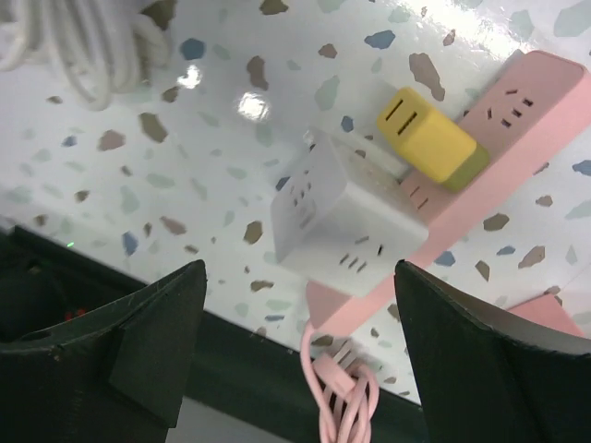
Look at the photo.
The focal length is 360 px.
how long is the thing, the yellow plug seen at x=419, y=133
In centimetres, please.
5.7
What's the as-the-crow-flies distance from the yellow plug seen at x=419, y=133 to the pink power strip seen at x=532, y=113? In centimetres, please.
5.5
